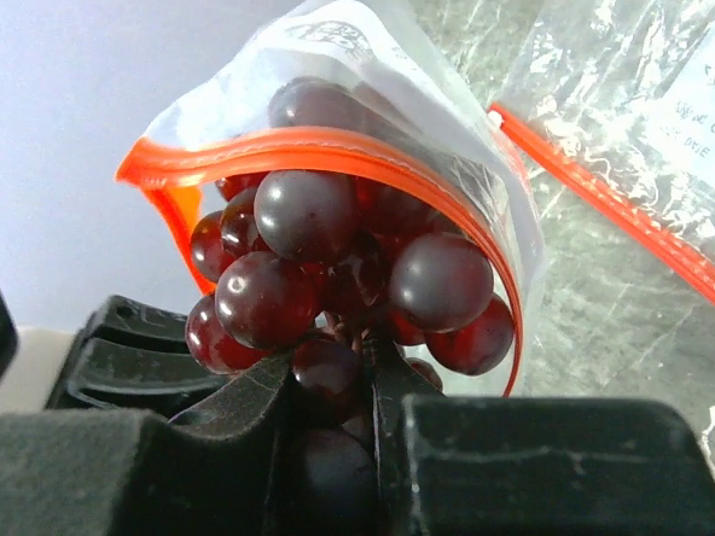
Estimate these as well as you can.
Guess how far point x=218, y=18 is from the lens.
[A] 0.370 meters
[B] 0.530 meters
[B]
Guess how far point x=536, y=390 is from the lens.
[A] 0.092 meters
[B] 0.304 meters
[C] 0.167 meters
[B]
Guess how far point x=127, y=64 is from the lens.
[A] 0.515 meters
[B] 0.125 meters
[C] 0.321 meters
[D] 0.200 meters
[A]
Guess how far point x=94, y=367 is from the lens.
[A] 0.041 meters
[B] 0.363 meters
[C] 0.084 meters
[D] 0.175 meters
[D]
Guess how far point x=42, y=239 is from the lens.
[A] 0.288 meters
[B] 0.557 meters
[B]
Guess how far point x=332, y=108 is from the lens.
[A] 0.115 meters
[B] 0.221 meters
[A]
